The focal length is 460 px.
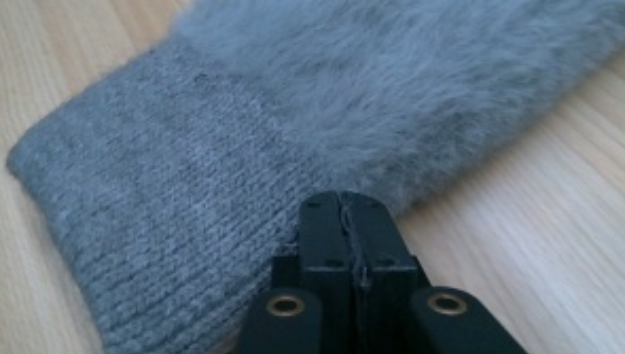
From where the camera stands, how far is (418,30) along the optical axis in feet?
0.432

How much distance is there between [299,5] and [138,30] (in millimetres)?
62

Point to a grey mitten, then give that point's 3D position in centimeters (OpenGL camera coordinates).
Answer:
(361, 81), at (1.4, 2.7, -13.5)

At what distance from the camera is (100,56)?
0.547ft

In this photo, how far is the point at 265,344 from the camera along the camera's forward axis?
59mm

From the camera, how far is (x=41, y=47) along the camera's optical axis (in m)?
0.173

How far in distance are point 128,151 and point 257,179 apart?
0.131 feet

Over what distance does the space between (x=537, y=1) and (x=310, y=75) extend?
0.063 metres

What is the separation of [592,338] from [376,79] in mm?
86

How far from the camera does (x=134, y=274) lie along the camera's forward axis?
0.095m

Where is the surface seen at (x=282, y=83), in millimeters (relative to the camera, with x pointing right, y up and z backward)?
(-8, 26, -131)

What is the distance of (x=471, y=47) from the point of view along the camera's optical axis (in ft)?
0.395

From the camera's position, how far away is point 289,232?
9.8cm

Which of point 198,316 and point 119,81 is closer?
point 198,316

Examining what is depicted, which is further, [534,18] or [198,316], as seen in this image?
[534,18]

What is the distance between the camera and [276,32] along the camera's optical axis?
0.484 ft

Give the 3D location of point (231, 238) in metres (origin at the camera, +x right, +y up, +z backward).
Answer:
(-0.017, -0.013, -0.098)

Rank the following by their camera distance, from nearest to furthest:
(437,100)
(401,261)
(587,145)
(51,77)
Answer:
1. (401,261)
2. (437,100)
3. (587,145)
4. (51,77)
